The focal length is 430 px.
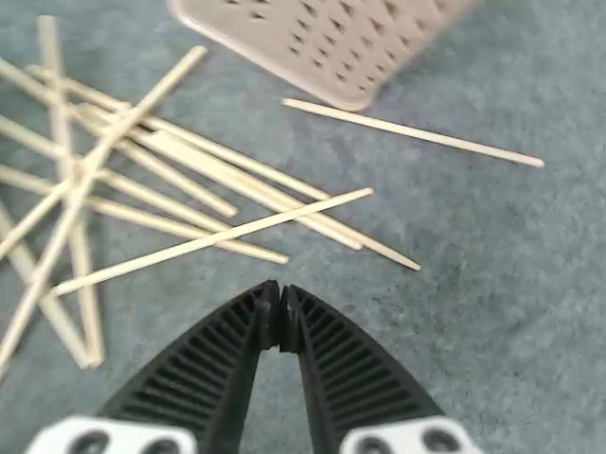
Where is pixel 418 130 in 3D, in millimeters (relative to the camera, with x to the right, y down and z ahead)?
(82, -64, 297)

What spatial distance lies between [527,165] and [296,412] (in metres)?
0.236

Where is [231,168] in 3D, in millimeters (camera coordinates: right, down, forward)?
(-42, -34, 273)

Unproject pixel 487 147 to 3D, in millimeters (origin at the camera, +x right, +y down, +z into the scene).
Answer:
(134, -54, 306)

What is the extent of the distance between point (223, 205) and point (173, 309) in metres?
0.071

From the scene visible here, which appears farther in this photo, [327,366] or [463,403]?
[463,403]

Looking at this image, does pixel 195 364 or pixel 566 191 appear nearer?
pixel 195 364

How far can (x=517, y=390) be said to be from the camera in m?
0.303

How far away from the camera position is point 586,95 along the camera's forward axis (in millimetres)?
324

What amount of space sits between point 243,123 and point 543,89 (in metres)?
0.221

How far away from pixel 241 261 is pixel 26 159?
0.465ft

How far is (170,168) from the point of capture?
0.886ft

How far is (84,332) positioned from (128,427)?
0.211 meters

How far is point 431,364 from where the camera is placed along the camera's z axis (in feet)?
0.962

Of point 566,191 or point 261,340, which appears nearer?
point 261,340

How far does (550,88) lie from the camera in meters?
0.319

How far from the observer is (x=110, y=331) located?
0.855 ft

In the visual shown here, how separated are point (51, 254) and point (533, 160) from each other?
0.327m

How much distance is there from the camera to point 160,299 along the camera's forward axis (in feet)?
0.871

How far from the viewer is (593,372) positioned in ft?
1.028

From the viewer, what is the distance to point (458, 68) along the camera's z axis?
12.05 inches
